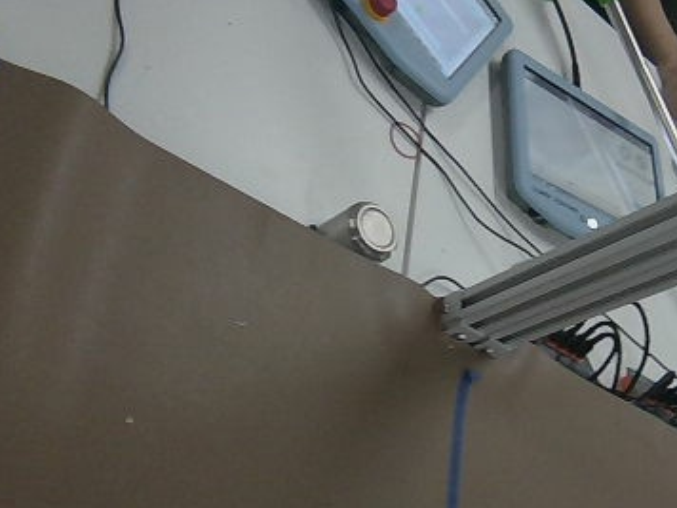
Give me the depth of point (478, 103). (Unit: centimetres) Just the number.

96.3

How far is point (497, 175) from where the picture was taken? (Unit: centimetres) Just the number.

93.1

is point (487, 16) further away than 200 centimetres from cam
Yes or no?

no

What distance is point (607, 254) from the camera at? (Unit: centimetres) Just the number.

55.3

